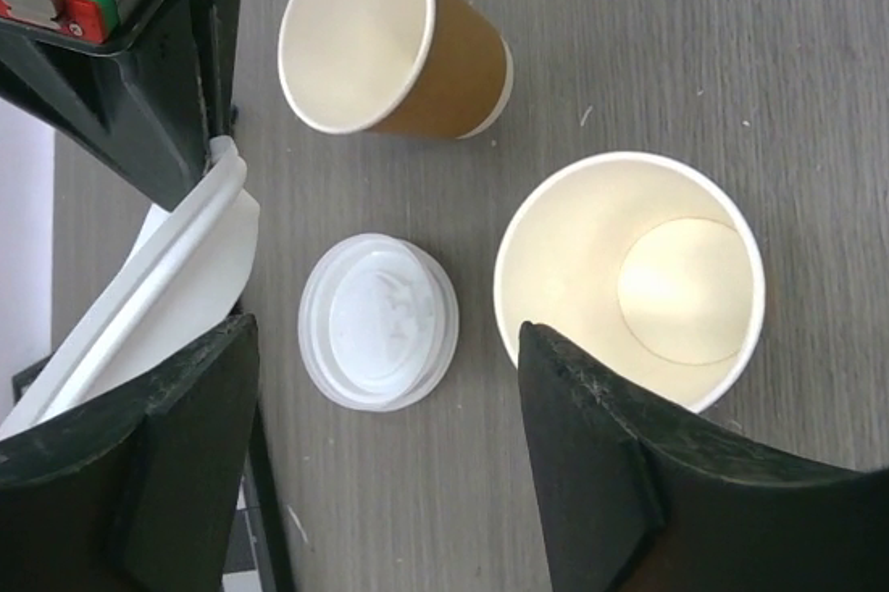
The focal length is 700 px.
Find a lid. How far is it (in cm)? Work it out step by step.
Location: (376, 310)
Edge pixels: (378, 234), (378, 410)
Span in pixels = 410 - 234 = 176 px
True span: about 9.0 cm
Depth = focal length * true span / span in pixels = 700 * 9.0 / 176 = 35.8 cm
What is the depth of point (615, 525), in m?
0.084
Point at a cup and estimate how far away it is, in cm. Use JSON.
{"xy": [371, 21], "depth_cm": 35.1}
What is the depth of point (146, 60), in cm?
14.0
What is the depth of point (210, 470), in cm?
11.1
